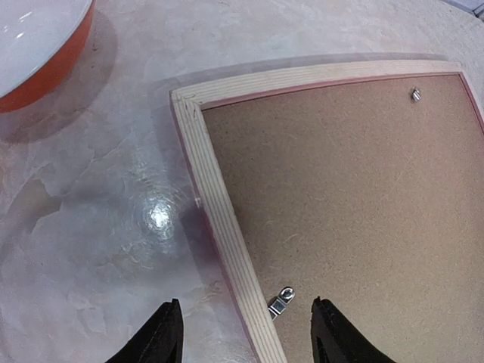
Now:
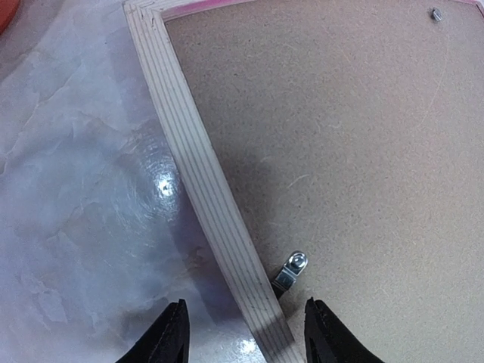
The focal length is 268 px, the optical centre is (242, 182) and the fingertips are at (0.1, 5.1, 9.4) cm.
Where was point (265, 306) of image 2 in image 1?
[264, 323]
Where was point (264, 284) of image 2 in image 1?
[263, 307]
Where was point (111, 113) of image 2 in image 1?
[156, 177]
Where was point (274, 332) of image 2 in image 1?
[269, 343]
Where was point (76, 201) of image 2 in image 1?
[124, 241]
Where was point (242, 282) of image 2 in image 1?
[248, 304]
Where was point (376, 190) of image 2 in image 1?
[348, 245]
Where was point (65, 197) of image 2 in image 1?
[115, 237]
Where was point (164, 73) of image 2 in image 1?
[203, 157]
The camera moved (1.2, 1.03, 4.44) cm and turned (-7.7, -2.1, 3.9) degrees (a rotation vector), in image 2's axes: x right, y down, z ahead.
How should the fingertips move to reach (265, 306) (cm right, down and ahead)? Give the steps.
Match in image 1: (264, 323)
Lens distortion: too large to triangulate
Depth ≈ 9.2 cm
Right of the camera ≈ 0.9 cm
Down from the camera ≈ 4.7 cm
Offset = (right, down, depth) − fingertips = (0.9, 4.7, 9.2) − (0.1, 5.1, 9.4) = (0.8, -0.4, -0.2) cm
Between the fingers? yes
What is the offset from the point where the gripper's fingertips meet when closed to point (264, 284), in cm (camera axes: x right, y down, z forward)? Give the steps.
Match in image 1: (263, 307)
Lens distortion: too large to triangulate
Depth ≈ 9.2 cm
Right of the camera ≈ 0.8 cm
Down from the camera ≈ 3.7 cm
Offset = (right, down, depth) − fingertips = (0.8, 3.7, 9.2) − (0.1, 5.1, 9.4) = (0.7, -1.4, -0.2) cm
Between the fingers? maybe
